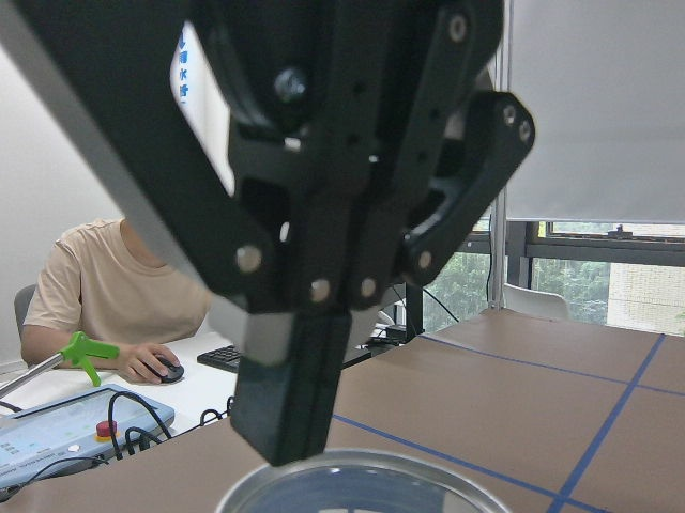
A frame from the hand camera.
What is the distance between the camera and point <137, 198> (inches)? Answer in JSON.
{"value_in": 3.3}
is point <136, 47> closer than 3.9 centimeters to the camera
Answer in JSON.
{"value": false}
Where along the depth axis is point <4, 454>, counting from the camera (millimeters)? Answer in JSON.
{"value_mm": 692}
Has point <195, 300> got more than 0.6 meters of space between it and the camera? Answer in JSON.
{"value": true}
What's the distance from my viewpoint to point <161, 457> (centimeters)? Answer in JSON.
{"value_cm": 55.6}
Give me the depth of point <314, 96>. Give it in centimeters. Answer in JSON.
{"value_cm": 9.6}
